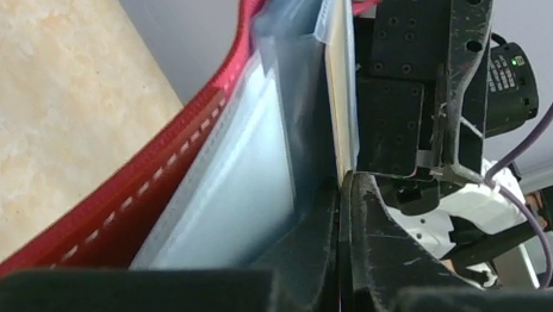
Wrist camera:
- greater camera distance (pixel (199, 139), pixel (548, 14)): Pixel (548, 14).
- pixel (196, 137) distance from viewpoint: 96 millimetres.
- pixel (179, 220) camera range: 87 millimetres.
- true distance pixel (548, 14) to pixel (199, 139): 745 millimetres.
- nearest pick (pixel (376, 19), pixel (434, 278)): Pixel (434, 278).
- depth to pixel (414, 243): 99 millimetres.
